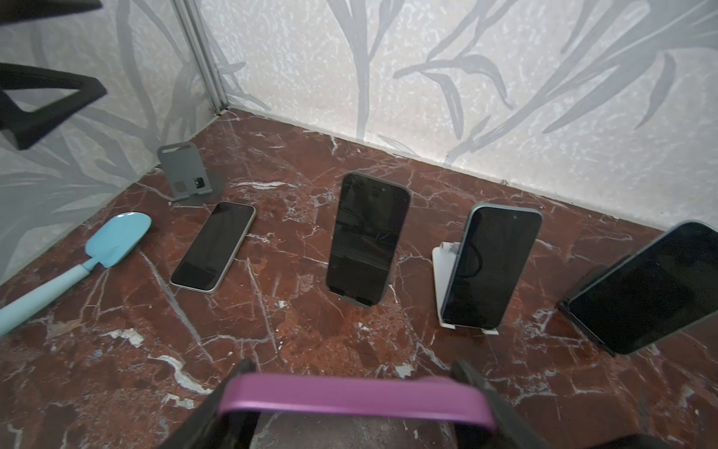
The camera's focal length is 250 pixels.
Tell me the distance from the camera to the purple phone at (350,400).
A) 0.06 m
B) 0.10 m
A
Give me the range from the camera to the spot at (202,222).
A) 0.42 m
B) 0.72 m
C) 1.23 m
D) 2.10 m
A
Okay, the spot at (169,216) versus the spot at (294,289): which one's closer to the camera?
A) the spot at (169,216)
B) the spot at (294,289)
B
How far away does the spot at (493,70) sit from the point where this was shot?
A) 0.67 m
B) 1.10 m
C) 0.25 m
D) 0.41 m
D
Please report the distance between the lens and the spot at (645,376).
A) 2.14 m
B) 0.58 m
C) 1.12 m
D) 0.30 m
D
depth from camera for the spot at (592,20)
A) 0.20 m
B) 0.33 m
B
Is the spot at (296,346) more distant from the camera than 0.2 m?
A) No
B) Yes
B
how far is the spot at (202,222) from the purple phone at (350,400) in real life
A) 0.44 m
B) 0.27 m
A
